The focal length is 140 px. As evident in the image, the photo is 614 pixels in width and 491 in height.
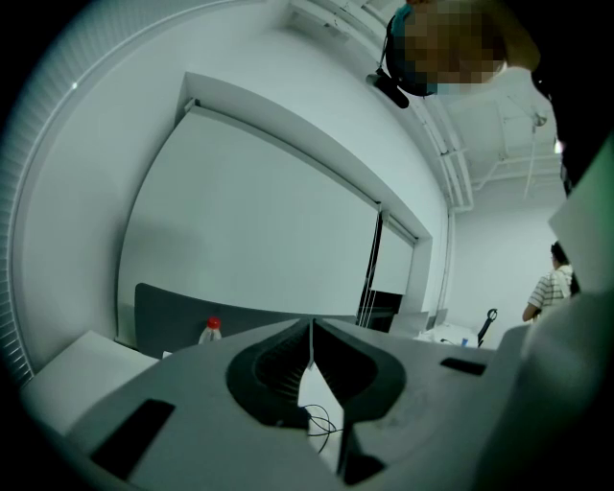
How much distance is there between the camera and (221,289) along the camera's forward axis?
1.639ft

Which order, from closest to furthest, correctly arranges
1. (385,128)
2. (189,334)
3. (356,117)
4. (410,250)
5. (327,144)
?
(189,334), (327,144), (356,117), (385,128), (410,250)

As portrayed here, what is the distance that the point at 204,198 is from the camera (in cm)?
46.7

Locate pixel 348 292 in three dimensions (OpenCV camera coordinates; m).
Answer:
(0.247, 0.283, 0.821)

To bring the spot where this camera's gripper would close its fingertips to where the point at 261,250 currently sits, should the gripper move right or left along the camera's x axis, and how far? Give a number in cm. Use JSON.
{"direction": "left", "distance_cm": 19.6}

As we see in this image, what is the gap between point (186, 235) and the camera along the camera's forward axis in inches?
17.26

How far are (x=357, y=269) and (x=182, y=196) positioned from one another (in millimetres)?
942

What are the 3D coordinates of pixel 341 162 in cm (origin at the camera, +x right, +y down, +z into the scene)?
(17.9, -44.3, 69.7)

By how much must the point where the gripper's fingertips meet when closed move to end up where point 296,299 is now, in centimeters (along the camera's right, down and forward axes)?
(-5.7, 20.3, 54.7)

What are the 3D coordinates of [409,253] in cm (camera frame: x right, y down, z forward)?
(104.5, 8.3, 130.6)

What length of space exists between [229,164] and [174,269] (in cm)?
46.2

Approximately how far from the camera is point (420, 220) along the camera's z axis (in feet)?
3.458

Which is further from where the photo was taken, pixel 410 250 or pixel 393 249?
pixel 410 250

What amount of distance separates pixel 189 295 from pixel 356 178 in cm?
100.3

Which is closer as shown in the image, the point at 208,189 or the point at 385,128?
the point at 208,189

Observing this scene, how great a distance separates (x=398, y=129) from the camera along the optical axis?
94.0 cm

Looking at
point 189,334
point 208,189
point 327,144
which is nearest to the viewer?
point 189,334

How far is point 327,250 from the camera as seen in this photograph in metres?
0.740

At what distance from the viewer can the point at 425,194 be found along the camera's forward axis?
1.159 m

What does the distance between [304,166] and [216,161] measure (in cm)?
40.5

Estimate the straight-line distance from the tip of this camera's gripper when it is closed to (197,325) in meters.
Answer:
0.410

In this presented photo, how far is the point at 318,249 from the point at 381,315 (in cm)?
105.4

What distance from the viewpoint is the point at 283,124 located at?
0.530m

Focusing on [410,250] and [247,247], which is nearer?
[247,247]

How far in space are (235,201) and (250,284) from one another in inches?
13.27

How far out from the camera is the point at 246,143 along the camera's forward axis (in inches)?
20.76

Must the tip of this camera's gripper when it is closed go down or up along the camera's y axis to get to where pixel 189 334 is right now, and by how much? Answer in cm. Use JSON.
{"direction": "down", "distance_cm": 19.6}
